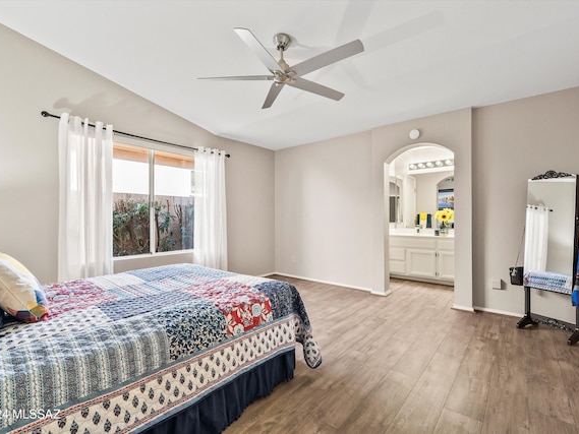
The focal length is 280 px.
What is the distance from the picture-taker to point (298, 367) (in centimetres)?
220

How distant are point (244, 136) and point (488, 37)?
344cm

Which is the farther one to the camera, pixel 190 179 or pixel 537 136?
pixel 190 179

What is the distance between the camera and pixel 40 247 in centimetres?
293

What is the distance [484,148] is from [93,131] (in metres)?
4.62

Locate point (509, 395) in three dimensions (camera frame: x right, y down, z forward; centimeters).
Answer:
(144, 118, 177)

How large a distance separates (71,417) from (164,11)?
2638 millimetres

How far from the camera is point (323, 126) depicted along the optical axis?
4.12 m

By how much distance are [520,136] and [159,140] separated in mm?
4512

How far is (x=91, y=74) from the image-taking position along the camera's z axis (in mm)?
3236

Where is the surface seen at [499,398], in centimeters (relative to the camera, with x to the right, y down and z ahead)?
(136, 118, 175)

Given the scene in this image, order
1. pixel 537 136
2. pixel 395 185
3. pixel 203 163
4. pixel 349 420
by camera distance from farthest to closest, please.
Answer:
pixel 395 185
pixel 203 163
pixel 537 136
pixel 349 420

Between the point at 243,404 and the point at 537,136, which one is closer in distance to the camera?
the point at 243,404

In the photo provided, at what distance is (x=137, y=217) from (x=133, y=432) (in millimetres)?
3074

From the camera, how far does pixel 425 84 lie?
2.81 metres

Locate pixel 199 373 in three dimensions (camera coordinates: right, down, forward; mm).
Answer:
(-475, 833, 1481)

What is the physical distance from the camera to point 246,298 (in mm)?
1856

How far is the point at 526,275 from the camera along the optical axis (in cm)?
284

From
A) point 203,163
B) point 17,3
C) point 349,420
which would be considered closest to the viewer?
point 349,420

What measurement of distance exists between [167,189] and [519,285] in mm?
4558

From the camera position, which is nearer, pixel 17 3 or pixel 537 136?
pixel 17 3

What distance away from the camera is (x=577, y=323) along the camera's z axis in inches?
98.9

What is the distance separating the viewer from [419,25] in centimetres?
203
